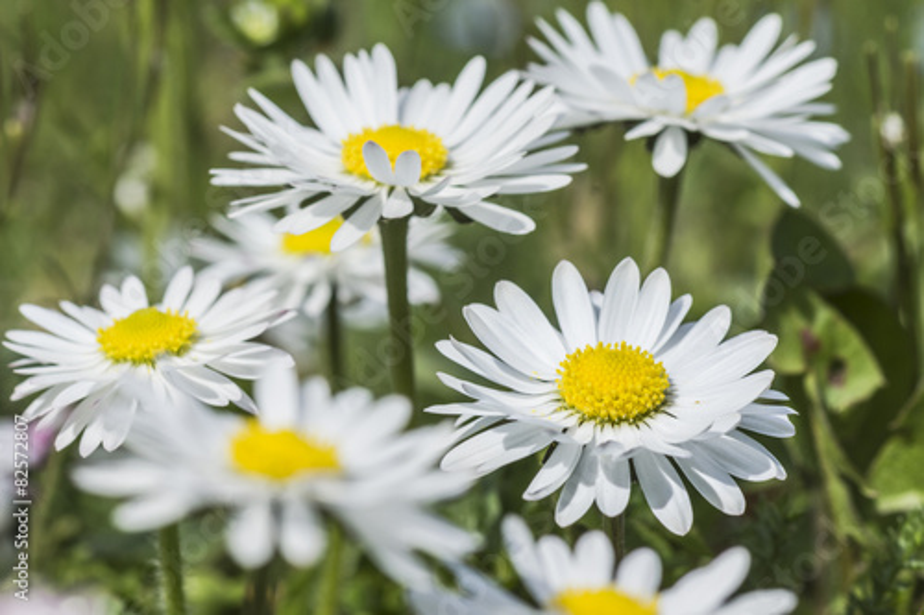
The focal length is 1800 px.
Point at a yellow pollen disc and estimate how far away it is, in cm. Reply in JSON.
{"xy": [279, 453], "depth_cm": 10.0}
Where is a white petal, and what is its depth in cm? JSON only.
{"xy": [573, 307], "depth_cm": 13.8}
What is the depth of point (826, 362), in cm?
16.7
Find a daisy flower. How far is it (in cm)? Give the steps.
Position in the image: (292, 475)
Edge pixels: (82, 468), (462, 490)
Apparent size = sqrt((462 - 82)^2 + (490 - 468)^2) = 381 px
Real size: about 2.1 cm
Distance from the camera = focal length * real size / apparent size = 1800 * 2.1 / 381 = 9.9 cm
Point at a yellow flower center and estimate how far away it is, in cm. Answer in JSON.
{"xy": [612, 383], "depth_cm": 12.9}
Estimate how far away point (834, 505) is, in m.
0.160
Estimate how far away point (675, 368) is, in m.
0.134
